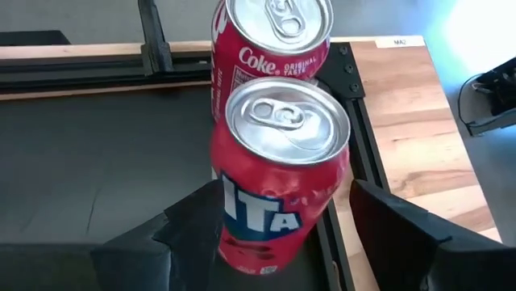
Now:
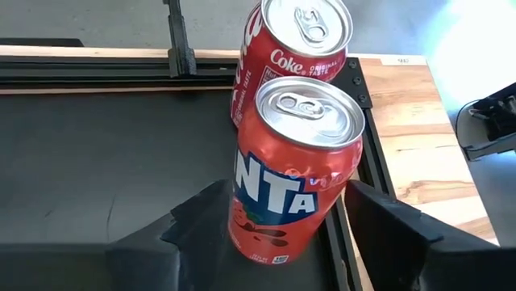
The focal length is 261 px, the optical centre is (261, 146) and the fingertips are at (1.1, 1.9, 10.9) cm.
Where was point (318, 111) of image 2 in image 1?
[297, 120]
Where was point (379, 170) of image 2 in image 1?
[372, 163]
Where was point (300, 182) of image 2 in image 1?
[278, 202]
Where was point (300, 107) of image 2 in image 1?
[276, 115]
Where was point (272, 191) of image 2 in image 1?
[250, 211]
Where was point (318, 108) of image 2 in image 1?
[297, 115]
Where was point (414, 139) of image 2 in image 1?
[410, 127]
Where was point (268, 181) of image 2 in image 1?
[244, 201]
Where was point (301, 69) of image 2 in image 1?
[275, 69]
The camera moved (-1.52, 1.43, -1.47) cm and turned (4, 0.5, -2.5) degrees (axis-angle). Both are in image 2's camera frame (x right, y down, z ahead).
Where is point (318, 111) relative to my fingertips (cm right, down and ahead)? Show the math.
In image 1: (297, 120)
Lens distortion: small
Without the rotation = (297, 120) rotated by (-4, -0.5, 2.5) degrees = (295, 140)
Parallax in y = 140 - 111 = 29 px
Pixels from centre = 140 - 146 = -6 px
Depth = (focal length · move down - pixels from centre · move ahead) / parallax = (261 · 1.43 - (-6) · (-1.47)) / 29 = (373.23 - 8.82) / 29 = 364.41 / 29 = 12.6 cm
Right of the camera = (x - centre x) · depth / focal length = (318 - 261) · 12.6 / 261 = 2.8 cm
Down from the camera = (y - centre y) · depth / focal length = (111 - 146) · 12.6 / 261 = -1.7 cm
Offset = (right, down, depth) - fingertips = (2.8, -1.7, 12.6) - (1.1, 1.9, 10.9) = (1.7, -3.6, 1.7) cm
Between the fingers? no
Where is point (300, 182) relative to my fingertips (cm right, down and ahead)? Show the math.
In image 1: (278, 202)
Lens distortion: small
Without the rotation = (278, 202) rotated by (-4, -0.5, 2.5) degrees = (273, 222)
Parallax in y = 222 - 182 = 40 px
Pixels from centre = 222 - 146 = 76 px
Depth = (focal length · move down - pixels from centre · move ahead) / parallax = (261 · 1.43 - 76 · (-1.47)) / 40 = (373.23 - (-111.72)) / 40 = 484.95 / 40 = 12.1 cm
Right of the camera = (x - centre x) · depth / focal length = (300 - 261) · 12.1 / 261 = 1.8 cm
Down from the camera = (y - centre y) · depth / focal length = (182 - 146) · 12.1 / 261 = 1.7 cm
Offset = (right, down, depth) - fingertips = (1.8, 1.7, 12.1) - (1.1, 1.9, 10.9) = (0.7, -0.2, 1.2) cm
Between the fingers? maybe
